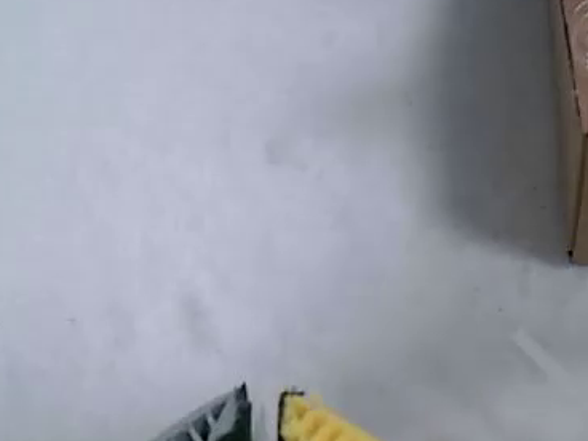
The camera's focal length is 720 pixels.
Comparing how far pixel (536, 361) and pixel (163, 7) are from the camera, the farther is pixel (163, 7).
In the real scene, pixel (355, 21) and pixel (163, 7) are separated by 3.0 inches, point to point.
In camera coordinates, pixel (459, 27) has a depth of 9.0 inches.
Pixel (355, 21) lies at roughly 9.5 inches from the camera.
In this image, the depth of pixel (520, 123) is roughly 8.0 inches.
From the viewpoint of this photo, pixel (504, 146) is 7.9 inches away.
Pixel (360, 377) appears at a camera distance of 7.0 inches.
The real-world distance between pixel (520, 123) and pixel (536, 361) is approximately 2.8 inches.
